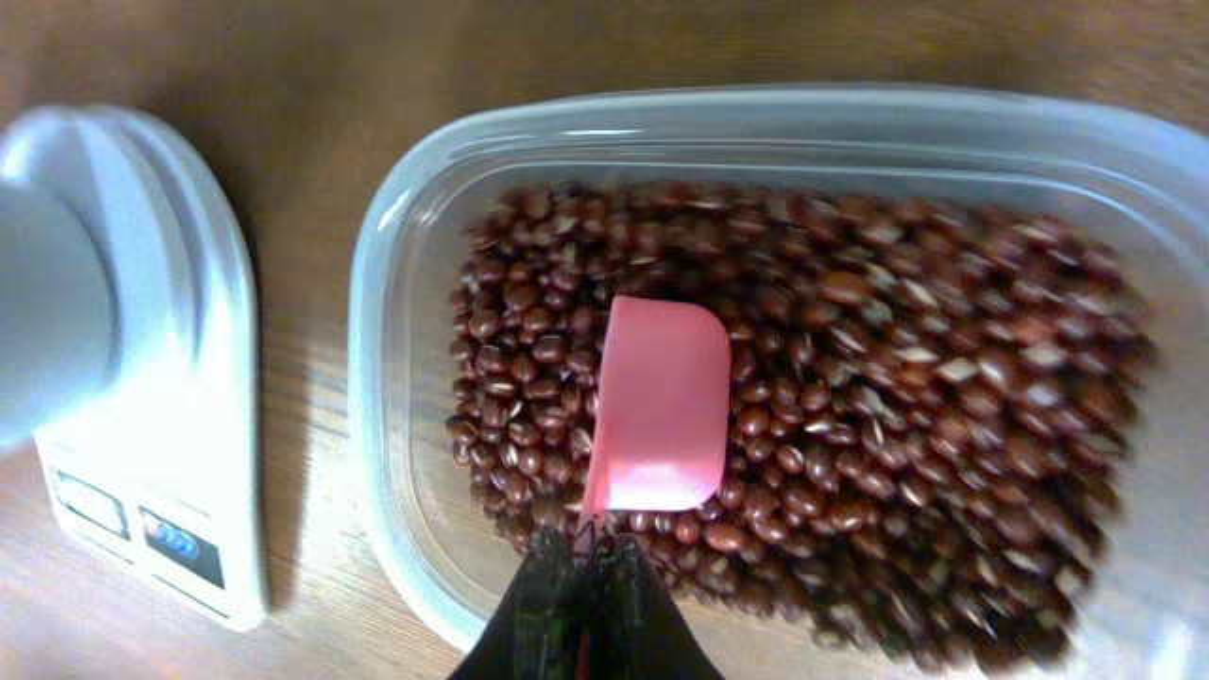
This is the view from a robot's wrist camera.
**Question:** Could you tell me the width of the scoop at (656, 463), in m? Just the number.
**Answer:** 0.025

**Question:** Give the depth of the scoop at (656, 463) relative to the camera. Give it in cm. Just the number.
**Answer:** 11.6

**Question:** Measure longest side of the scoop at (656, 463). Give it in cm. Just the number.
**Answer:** 4.1

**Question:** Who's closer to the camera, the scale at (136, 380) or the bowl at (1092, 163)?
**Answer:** bowl

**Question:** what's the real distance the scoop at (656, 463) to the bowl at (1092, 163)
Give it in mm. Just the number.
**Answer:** 83

